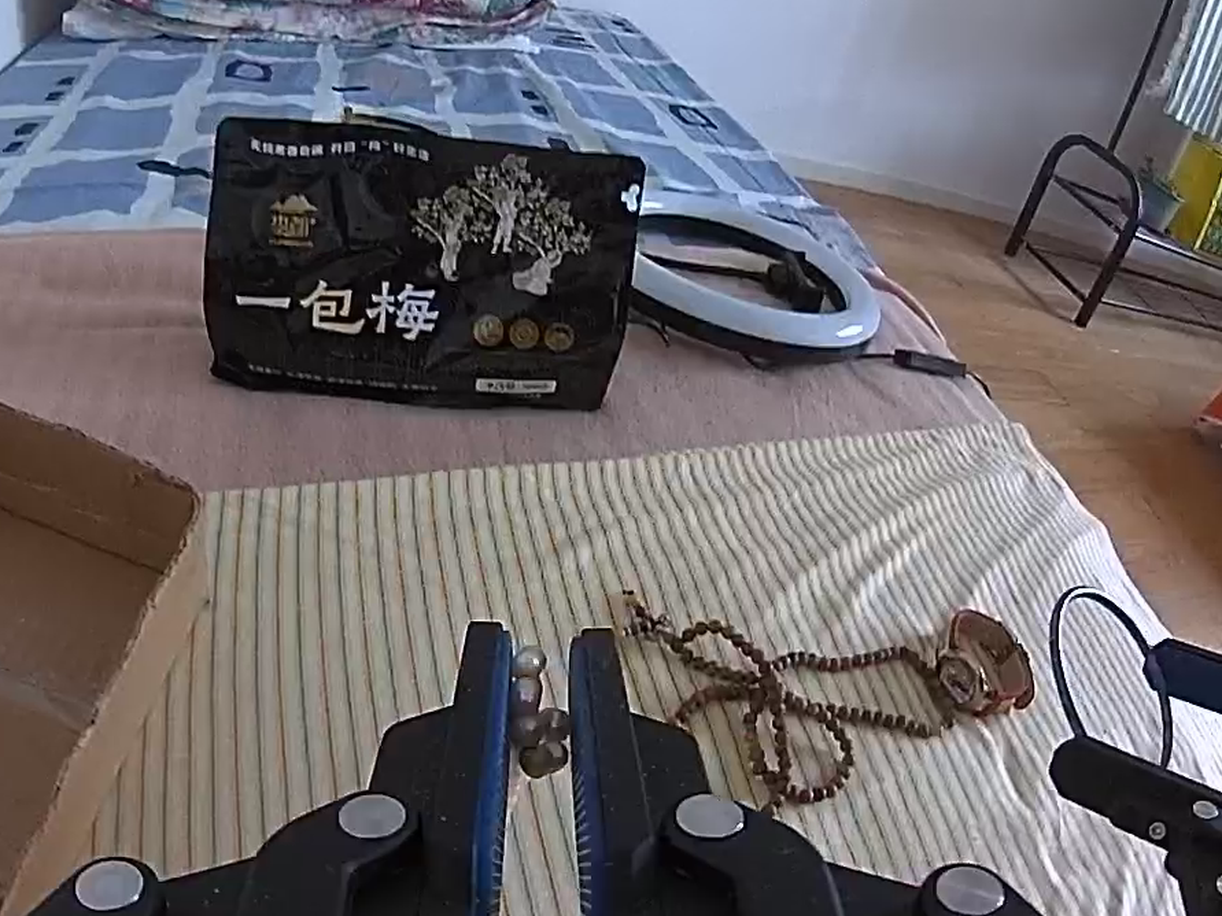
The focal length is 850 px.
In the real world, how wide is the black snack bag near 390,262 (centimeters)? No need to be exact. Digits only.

15

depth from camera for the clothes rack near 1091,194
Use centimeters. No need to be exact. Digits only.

174

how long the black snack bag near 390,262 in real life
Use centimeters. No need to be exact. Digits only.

23

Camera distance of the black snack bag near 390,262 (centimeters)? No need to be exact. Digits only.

45

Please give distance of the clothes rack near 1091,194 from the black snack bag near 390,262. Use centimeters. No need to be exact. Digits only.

203

